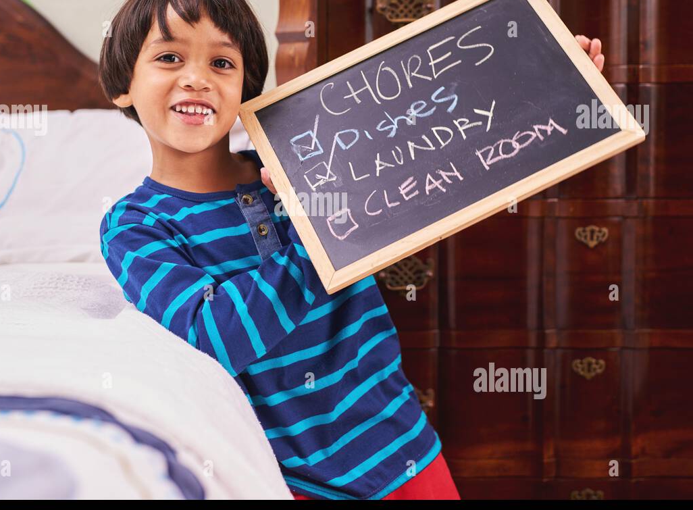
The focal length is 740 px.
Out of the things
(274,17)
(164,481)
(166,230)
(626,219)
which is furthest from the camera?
(274,17)

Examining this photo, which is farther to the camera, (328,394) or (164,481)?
(328,394)

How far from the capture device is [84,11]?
2.05m

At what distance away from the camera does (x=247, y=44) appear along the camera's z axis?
98cm

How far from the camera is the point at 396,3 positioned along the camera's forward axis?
144 centimetres

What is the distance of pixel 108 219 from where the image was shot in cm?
96

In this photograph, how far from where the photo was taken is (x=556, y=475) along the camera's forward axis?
5.22 feet

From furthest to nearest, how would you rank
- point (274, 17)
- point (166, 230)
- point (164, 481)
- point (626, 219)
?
point (274, 17) > point (626, 219) > point (166, 230) > point (164, 481)

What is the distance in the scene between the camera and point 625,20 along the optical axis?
148cm

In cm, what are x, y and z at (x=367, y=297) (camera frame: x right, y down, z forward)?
(3, 6, 106)

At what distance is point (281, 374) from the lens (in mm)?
971

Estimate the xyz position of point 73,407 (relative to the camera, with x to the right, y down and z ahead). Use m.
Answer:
(-0.24, 0.13, 0.64)

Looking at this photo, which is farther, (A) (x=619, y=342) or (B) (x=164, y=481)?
(A) (x=619, y=342)

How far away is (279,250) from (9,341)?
341 mm

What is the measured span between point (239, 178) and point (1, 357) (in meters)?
0.44

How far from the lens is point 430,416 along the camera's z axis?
1545mm

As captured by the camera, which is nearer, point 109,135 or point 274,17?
point 109,135

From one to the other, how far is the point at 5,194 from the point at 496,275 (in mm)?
1049

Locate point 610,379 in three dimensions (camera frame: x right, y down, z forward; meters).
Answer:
(0.55, 0.26, 1.57)

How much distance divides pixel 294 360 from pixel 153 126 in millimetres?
357

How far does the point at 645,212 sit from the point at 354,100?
2.67 ft

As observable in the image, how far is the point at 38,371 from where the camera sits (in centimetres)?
67

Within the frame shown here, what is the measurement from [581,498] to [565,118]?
97 cm
